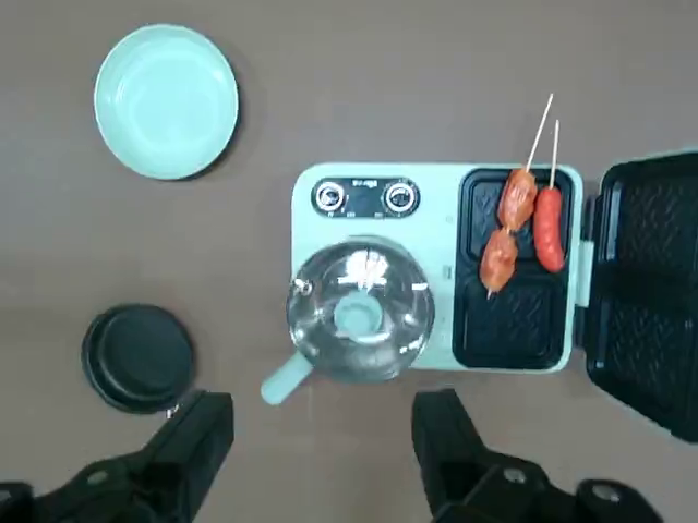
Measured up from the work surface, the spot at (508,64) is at 0.0 centimeters.
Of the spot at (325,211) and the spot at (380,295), the spot at (325,211) is lower.
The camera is 57.8 centimeters above the work surface.
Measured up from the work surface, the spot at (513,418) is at 0.0 centimeters.
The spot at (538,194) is 5.8 centimeters above the work surface.
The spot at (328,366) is 14.7 centimeters above the work surface.
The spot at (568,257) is 5.3 centimeters above the work surface.
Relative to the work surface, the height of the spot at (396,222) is 5.2 centimeters.
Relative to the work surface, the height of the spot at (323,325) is 15.3 centimeters.
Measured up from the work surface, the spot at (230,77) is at 1.9 centimeters.
